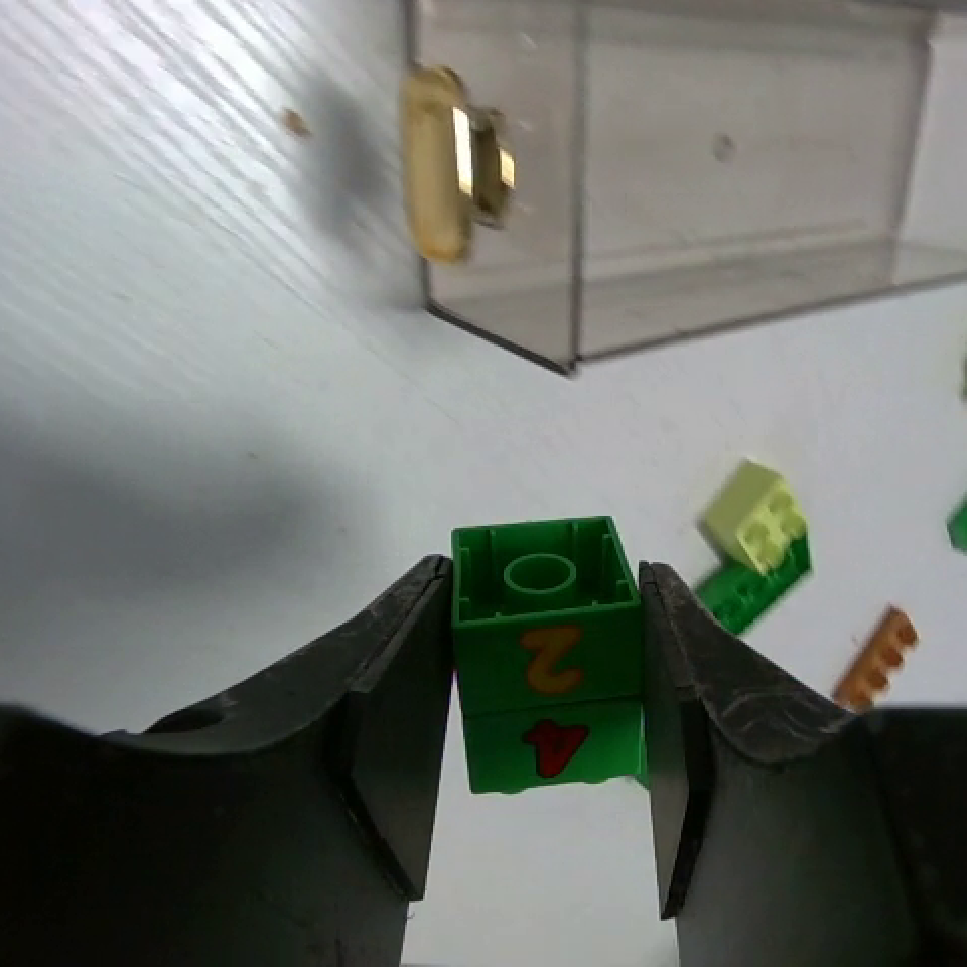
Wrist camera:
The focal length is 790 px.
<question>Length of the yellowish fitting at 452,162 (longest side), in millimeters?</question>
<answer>Around 36 millimeters</answer>
